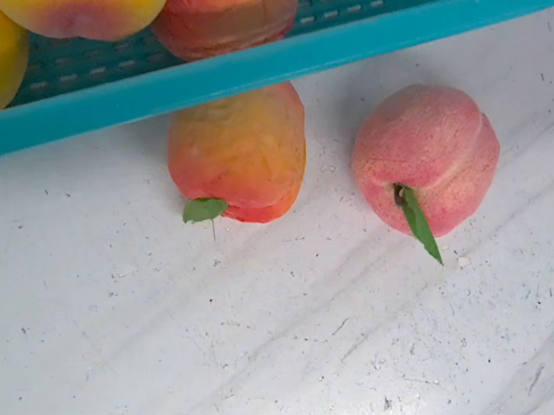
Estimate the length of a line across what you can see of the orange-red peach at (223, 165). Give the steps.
Real size ≈ 6.4 cm
Opposite edges: (172, 179), (306, 144)
Size in pixels = √((306 - 172)² + (179 - 144)²) = 138 px
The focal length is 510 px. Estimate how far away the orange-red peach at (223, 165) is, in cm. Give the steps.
Distance = focal length × real size / size in pixels = 510 × 6.4 / 138 = 23.7 cm
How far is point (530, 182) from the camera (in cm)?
33.3
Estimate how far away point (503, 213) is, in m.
0.328
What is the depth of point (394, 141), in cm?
24.8
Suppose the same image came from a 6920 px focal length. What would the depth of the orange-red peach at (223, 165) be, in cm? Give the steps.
Distance = focal length × real size / size in pixels = 6920 × 6.4 / 138 = 320.9 cm
